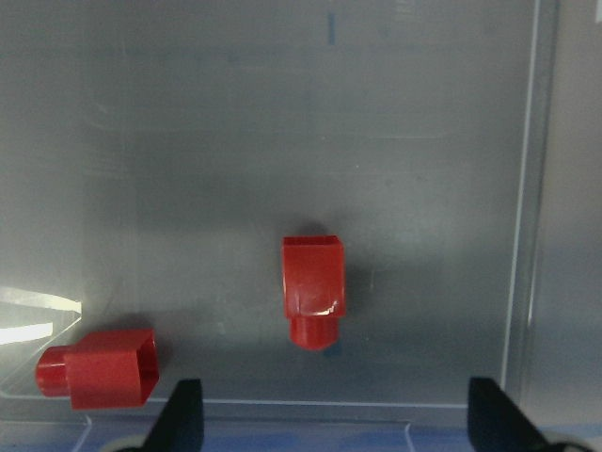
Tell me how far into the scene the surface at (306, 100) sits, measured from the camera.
24.3 cm
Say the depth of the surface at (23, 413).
25.8 cm
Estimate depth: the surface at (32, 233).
24.6 cm
